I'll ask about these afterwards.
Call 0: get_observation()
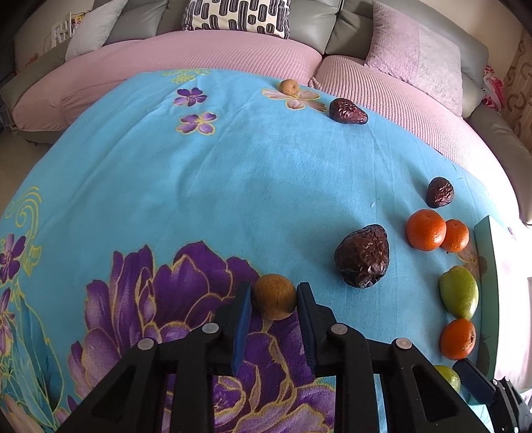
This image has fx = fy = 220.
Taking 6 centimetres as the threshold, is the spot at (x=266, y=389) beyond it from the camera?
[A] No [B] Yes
[B] Yes
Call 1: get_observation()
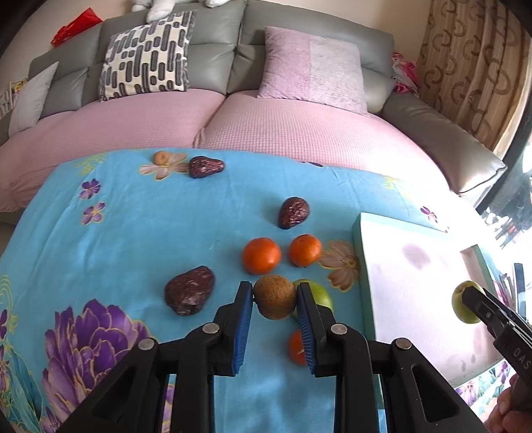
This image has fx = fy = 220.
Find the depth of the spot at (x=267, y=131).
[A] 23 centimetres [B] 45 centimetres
[B] 45 centimetres
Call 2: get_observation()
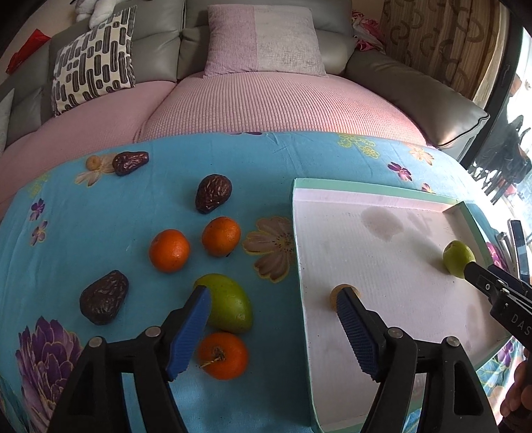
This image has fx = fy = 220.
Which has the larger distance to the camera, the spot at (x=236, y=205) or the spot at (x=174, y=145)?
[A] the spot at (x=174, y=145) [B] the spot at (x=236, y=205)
[A] the spot at (x=174, y=145)
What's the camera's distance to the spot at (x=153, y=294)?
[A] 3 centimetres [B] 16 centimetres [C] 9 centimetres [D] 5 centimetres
[B] 16 centimetres
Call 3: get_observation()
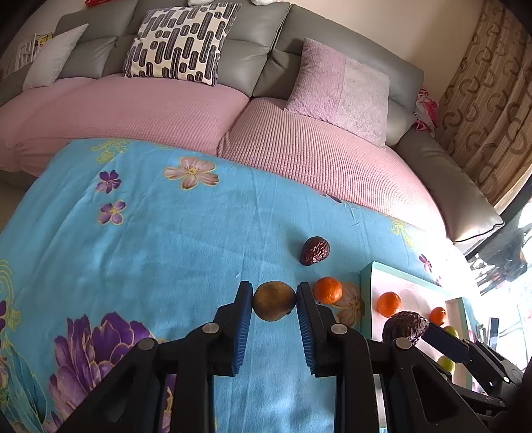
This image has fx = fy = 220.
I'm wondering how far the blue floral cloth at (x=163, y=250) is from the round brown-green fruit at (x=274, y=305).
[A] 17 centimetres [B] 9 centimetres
[A] 17 centimetres
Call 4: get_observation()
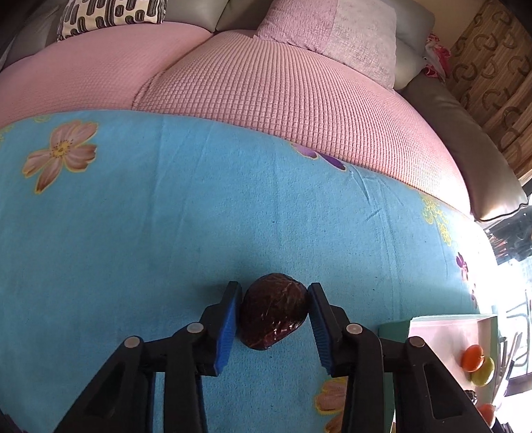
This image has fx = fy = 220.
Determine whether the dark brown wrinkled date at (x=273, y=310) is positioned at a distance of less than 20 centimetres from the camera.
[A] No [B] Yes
[B] Yes
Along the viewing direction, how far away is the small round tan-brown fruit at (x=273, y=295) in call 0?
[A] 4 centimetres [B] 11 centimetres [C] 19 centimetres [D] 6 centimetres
[B] 11 centimetres
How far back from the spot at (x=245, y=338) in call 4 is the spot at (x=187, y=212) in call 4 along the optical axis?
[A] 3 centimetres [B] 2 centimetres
[A] 3 centimetres
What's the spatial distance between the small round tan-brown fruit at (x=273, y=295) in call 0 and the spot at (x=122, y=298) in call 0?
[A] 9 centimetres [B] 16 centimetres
[A] 9 centimetres
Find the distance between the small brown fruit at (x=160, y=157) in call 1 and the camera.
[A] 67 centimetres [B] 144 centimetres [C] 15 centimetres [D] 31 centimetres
[D] 31 centimetres
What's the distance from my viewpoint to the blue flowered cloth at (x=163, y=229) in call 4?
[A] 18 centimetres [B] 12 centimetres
[B] 12 centimetres
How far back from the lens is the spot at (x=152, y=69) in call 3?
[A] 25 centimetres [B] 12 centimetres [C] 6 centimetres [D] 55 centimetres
[D] 55 centimetres
